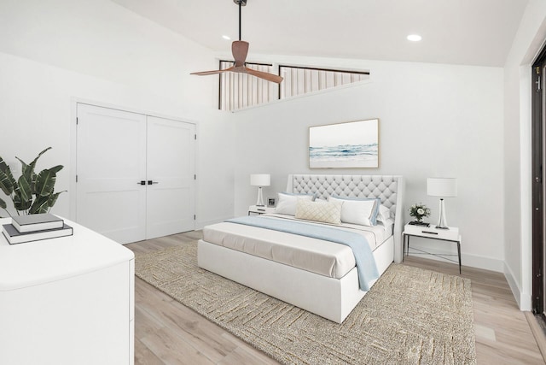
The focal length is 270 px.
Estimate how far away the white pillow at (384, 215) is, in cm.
349.2
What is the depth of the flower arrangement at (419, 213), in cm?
343.3
